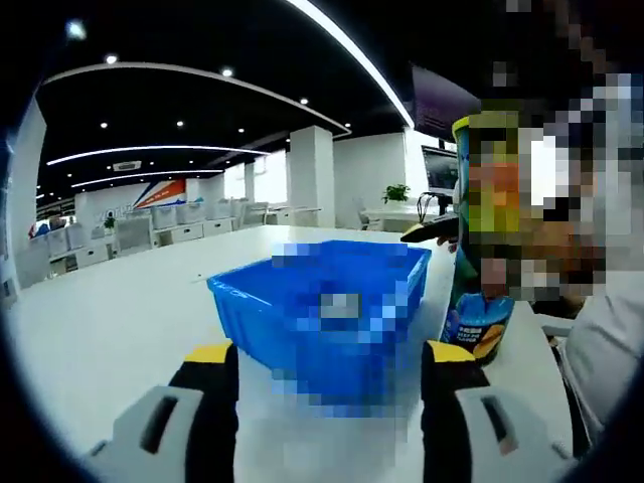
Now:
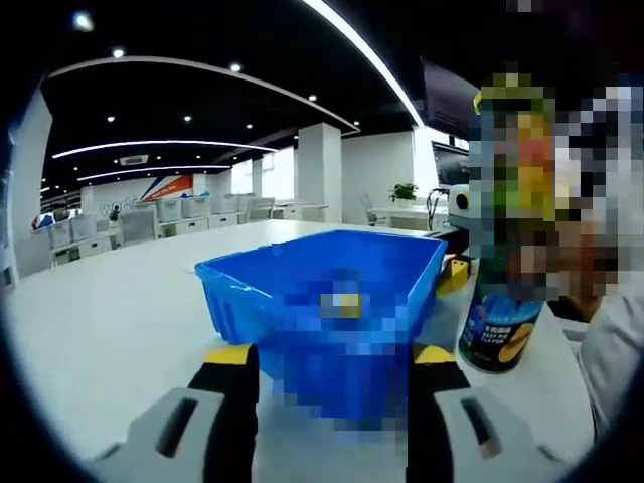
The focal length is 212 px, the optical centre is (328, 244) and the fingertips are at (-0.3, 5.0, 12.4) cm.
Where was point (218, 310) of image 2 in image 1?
[229, 318]
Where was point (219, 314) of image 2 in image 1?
[230, 321]
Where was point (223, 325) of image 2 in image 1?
[233, 330]
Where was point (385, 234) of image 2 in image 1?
[376, 244]
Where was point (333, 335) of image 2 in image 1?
[328, 335]
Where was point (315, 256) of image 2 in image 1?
[312, 267]
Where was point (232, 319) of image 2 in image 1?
[242, 325]
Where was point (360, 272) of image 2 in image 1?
[353, 280]
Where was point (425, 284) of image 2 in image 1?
[410, 289]
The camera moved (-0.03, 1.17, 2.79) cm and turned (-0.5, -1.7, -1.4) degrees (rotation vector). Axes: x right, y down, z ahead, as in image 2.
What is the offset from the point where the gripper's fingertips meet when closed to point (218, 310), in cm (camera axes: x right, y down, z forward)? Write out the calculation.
Match in image 1: (229, 318)
Lens distortion: large, but it mostly cancels out here
With the camera's turn undone = (229, 318) rotated by (0.5, 1.7, 1.4) degrees = (235, 313)
Shift in x = 235 - 218 = 17 px
Pixels from centre = 235 - 328 = -93 px
Depth = (focal length · move right - pixels from centre · move ahead) / shift = (212 · (-0.03) - (-93) · 2.79) / 17 = (-6.36 - (-259.47)) / 17 = 253.11 / 17 = 14.9 cm
Right of the camera ≈ -8.9 cm
Down from the camera ≈ 5.4 cm
From the fingertips = (right, down, depth) - fingertips = (-8.9, 5.4, 14.9) - (-0.3, 5.0, 12.4) = (-8.6, 0.4, 2.5) cm
Between the fingers? no
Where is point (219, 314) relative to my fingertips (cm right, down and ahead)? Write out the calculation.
Match in image 1: (230, 321)
Lens distortion: large, but it mostly cancels out here
With the camera's turn undone = (230, 321) rotated by (0.5, 1.7, 1.4) degrees = (236, 316)
Shift in x = 236 - 219 = 17 px
Pixels from centre = 236 - 328 = -92 px
Depth = (focal length · move right - pixels from centre · move ahead) / shift = (212 · (-0.03) - (-92) · 2.79) / 17 = (-6.36 - (-256.68)) / 17 = 250.32 / 17 = 14.7 cm
Right of the camera ≈ -8.7 cm
Down from the camera ≈ 5.7 cm
From the fingertips = (right, down, depth) - fingertips = (-8.7, 5.7, 14.7) - (-0.3, 5.0, 12.4) = (-8.4, 0.7, 2.3) cm
Between the fingers? no
